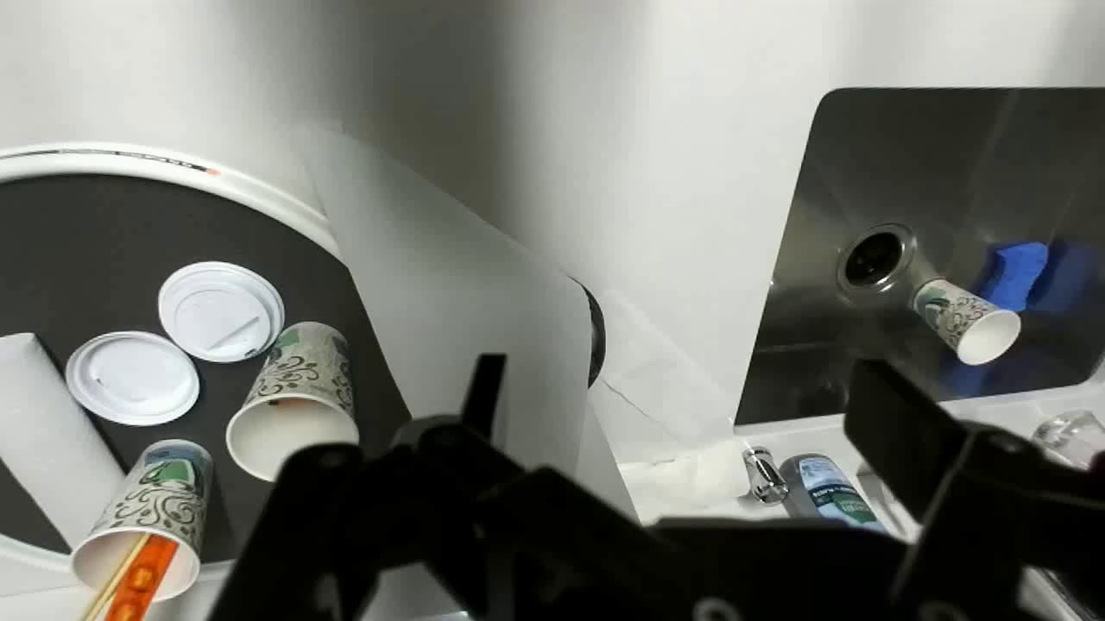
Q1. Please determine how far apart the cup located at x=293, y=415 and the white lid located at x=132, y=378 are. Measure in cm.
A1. About 16.9 cm, straight-line.

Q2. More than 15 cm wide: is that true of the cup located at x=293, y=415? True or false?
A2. False

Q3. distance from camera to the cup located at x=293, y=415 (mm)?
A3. I'd estimate 474 mm.

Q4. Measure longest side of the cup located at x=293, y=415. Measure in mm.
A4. It's about 125 mm long.

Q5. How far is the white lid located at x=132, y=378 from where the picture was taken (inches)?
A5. I'd say 20.8 in.

